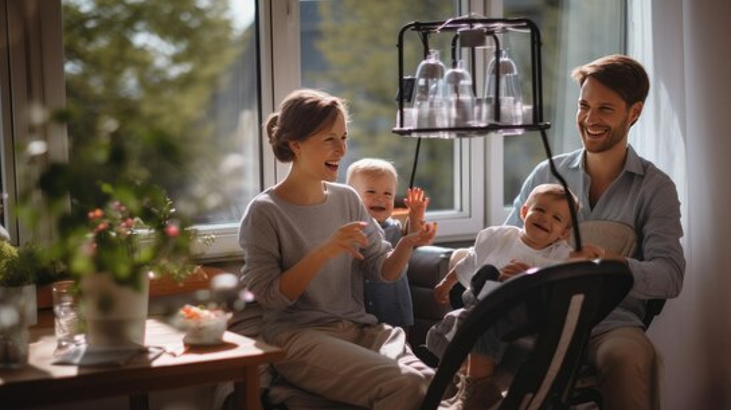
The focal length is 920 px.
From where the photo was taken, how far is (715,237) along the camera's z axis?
10.7ft

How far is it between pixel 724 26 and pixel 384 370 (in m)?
1.88

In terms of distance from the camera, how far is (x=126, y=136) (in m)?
2.41

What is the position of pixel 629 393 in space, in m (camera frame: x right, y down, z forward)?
(0.70, 0.50, 2.43)

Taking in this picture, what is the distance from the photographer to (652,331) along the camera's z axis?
335 cm

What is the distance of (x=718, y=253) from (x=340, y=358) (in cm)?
164

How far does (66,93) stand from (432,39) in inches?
55.6

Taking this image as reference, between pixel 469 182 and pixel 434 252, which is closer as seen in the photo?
pixel 434 252

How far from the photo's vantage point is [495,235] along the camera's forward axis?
2661mm

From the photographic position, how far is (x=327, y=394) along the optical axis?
231cm

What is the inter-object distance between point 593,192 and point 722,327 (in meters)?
0.81

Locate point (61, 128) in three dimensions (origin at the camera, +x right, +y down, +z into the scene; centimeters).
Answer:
(-89, -22, 272)

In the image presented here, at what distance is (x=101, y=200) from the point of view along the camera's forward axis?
2400 millimetres

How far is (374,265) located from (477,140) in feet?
3.47

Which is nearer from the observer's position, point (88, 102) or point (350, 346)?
point (350, 346)

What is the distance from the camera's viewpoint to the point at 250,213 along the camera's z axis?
2482mm

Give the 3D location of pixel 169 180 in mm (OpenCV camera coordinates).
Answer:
(-623, -77, 2954)

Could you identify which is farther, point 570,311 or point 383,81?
point 383,81

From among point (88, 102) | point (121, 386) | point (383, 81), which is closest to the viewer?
point (121, 386)

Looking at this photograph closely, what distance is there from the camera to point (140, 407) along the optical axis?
102 inches

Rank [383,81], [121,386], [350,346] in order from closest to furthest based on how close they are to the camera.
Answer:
[121,386]
[350,346]
[383,81]

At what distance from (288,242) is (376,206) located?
1.52 feet

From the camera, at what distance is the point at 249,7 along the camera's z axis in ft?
10.0
